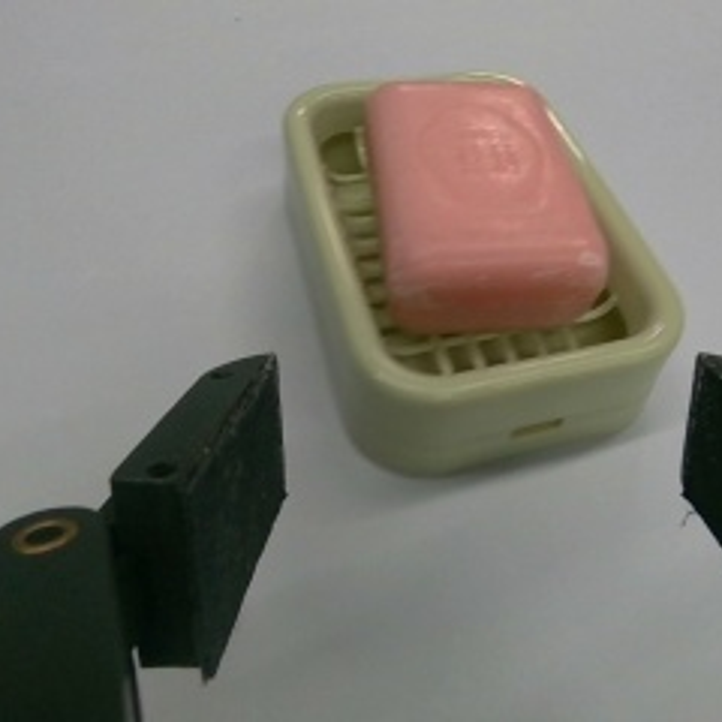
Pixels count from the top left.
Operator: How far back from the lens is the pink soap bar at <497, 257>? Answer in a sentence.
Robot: The pink soap bar at <497, 257> appears at a camera distance of 0.152 m.
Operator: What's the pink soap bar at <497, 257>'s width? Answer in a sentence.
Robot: Side to side, the width of the pink soap bar at <497, 257> is about 0.052 m.
